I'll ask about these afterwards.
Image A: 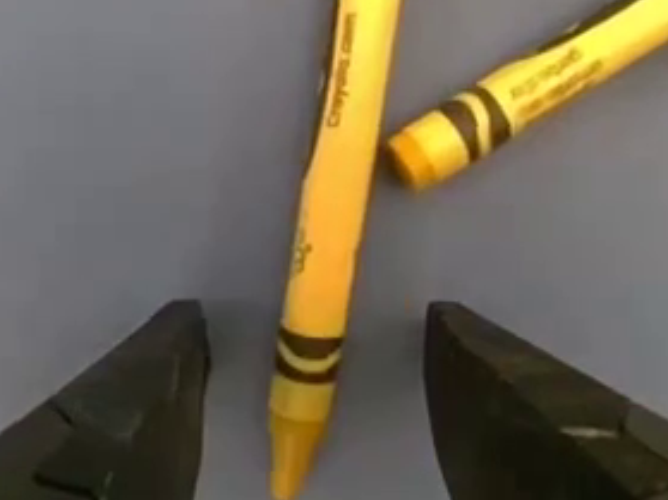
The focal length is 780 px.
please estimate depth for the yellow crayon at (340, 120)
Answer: approximately 9.8 cm
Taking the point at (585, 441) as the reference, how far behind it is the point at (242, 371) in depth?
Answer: approximately 3.9 cm
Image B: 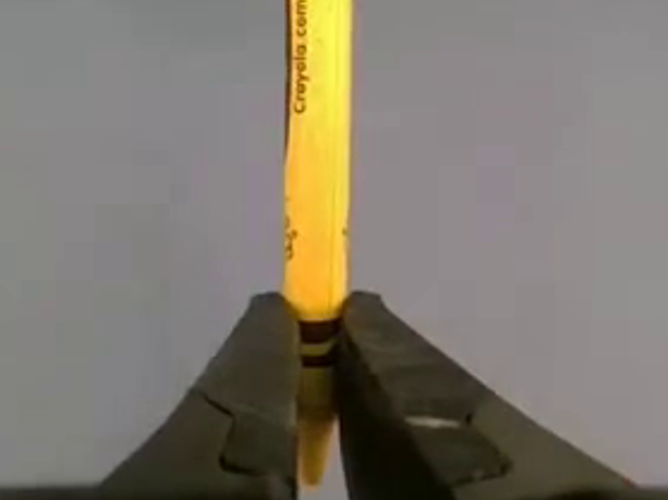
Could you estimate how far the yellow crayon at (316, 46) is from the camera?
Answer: approximately 9.9 cm
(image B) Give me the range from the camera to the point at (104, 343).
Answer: approximately 15.7 cm
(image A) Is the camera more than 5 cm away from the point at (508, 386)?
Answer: yes
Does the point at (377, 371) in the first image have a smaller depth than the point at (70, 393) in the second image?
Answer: yes
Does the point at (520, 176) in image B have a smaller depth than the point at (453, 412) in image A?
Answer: no
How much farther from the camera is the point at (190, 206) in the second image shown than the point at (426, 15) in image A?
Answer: 6.7 cm
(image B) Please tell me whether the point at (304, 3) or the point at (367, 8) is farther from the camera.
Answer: the point at (367, 8)
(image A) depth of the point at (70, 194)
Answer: approximately 10.0 cm
